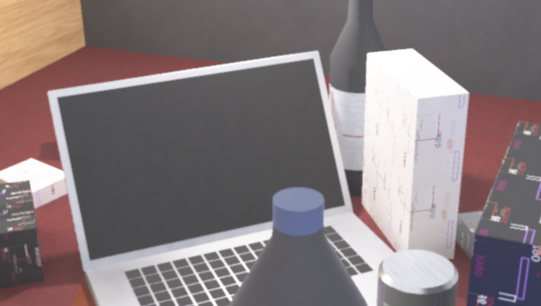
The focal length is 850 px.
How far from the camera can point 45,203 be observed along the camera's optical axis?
1153 millimetres

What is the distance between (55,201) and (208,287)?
32.7 centimetres

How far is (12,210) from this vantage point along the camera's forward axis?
0.989 metres

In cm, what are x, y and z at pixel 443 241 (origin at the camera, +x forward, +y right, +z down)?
(99.8, 20.3, 10.3)

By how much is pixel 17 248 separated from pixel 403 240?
445 millimetres

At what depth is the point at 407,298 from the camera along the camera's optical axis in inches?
30.25

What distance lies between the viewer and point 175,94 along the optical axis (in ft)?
3.413

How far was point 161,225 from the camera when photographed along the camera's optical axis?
1013mm

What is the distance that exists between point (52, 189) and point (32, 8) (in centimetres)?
58.3

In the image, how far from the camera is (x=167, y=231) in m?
1.015

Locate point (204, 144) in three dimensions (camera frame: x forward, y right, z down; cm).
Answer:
(104.3, -8.2, -1.0)

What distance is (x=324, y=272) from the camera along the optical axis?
49.6 centimetres

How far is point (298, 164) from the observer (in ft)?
3.543

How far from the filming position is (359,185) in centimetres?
115.3

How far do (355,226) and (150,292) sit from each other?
0.278m

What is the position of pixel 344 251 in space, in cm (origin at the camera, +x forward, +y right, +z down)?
(100.5, 8.7, 11.7)
